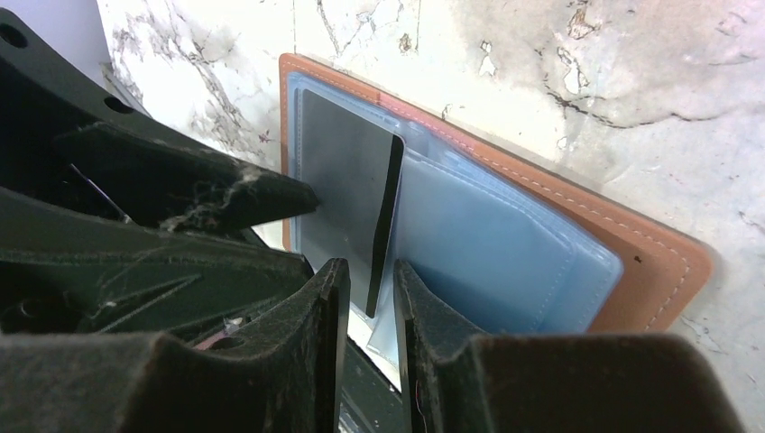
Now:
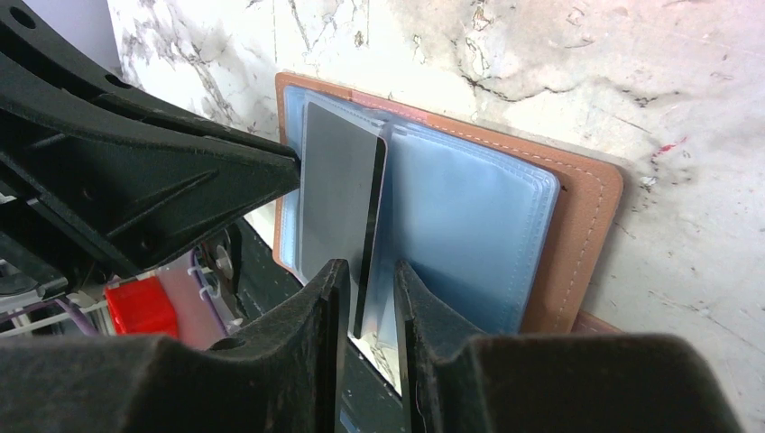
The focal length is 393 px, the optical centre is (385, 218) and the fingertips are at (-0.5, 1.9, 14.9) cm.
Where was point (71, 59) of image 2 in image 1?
[67, 81]
